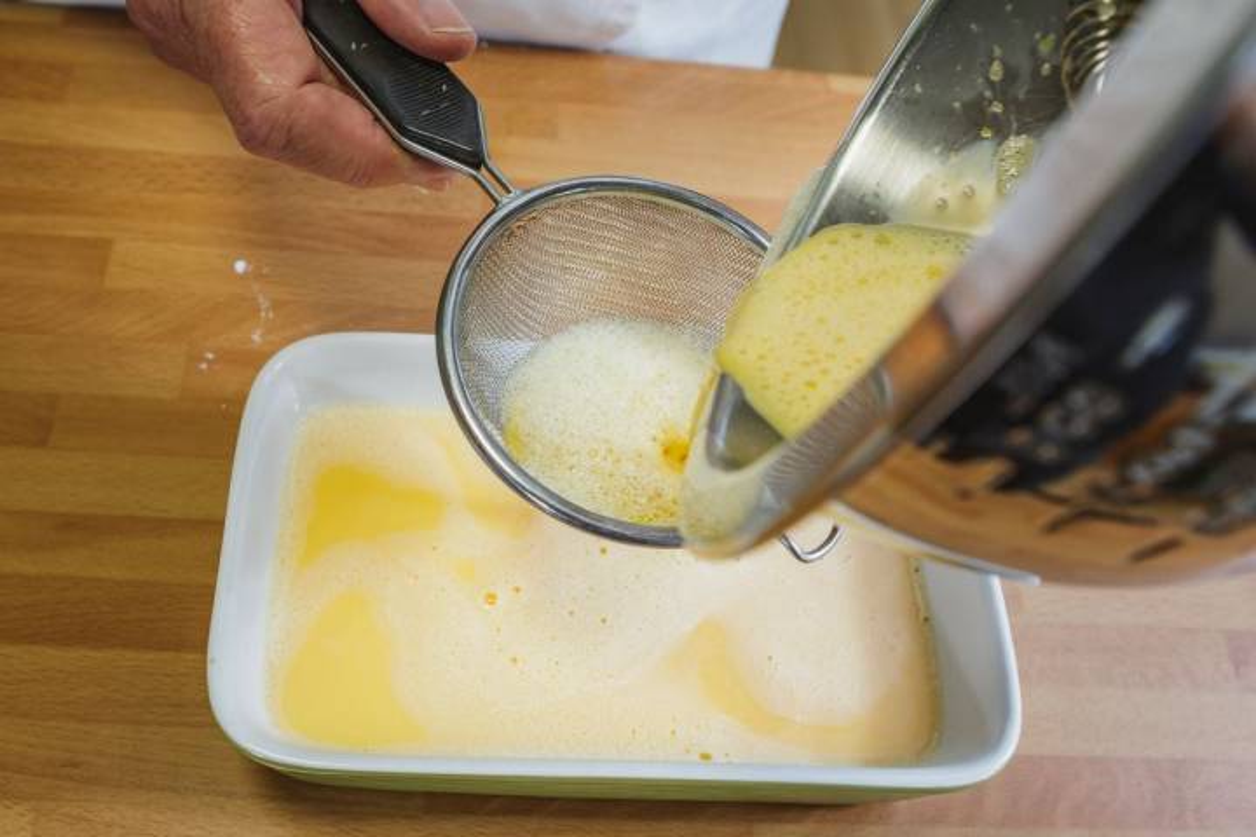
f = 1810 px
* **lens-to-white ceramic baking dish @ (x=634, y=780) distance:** 577 mm.
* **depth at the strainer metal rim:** 617 mm.
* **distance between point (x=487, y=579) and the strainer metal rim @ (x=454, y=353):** 85 mm.
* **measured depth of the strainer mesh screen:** 690 mm.
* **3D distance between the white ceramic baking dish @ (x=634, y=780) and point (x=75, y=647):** 197 mm.
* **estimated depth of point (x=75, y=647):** 615 mm.
